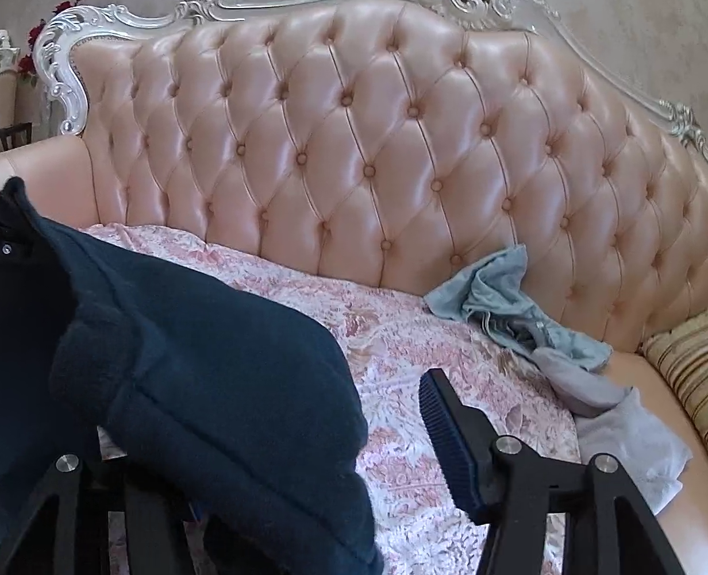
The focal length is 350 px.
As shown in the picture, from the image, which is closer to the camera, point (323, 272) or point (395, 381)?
point (395, 381)

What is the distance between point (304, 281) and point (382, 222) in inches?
7.24

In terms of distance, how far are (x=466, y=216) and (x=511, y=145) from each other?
0.17 meters

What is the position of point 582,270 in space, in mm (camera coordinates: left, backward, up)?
(-488, -643, 34)

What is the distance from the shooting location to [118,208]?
30.45 inches

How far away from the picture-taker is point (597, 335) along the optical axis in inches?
26.27

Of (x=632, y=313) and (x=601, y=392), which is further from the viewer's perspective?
(x=632, y=313)

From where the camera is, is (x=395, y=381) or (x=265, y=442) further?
(x=395, y=381)

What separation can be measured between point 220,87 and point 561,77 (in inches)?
29.20

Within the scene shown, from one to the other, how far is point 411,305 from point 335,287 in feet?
0.46

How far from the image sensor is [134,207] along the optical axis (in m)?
0.77

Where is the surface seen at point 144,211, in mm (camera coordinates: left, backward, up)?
(526, -768, 190)

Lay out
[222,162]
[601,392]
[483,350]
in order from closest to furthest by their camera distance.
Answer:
[601,392] → [483,350] → [222,162]

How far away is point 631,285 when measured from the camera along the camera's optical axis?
0.62m

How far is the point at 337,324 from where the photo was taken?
1.745ft

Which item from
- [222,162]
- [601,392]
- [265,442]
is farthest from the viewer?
[222,162]

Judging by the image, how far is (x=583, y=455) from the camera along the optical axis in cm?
33.5

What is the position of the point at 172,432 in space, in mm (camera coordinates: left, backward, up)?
(38, -64, -31)

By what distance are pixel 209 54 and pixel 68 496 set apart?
2.884ft

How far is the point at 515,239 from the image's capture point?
25.79 inches

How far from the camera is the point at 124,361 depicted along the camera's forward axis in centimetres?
6.8

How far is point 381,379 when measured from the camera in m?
0.43

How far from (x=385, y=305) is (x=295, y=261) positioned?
22.6cm
